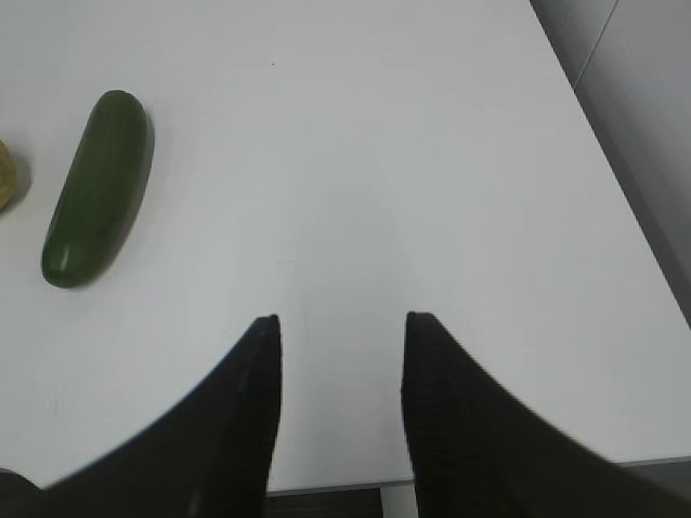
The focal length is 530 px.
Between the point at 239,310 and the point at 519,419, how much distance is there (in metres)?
0.296

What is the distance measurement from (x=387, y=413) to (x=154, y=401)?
0.140 meters

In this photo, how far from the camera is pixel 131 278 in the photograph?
1.217ft

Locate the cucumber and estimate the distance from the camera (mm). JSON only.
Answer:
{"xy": [98, 187], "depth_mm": 377}

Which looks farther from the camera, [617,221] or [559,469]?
[617,221]

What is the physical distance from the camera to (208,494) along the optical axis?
0.197 ft

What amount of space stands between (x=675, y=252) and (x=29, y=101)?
554 millimetres

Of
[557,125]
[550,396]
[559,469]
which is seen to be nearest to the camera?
[559,469]

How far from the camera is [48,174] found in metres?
0.419

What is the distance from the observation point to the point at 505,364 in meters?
0.337

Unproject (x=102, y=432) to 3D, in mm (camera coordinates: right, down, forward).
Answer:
(-142, 101, 317)

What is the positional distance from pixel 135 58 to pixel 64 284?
25.3 centimetres

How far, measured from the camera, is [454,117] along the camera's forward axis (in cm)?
46.0

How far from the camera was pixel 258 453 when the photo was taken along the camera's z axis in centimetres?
9.1

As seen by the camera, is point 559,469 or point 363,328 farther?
point 363,328

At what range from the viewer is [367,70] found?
49.3 centimetres

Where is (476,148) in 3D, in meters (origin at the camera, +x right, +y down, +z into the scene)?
(0.108, -0.092, 0.438)

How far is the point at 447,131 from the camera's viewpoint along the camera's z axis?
44.9 cm
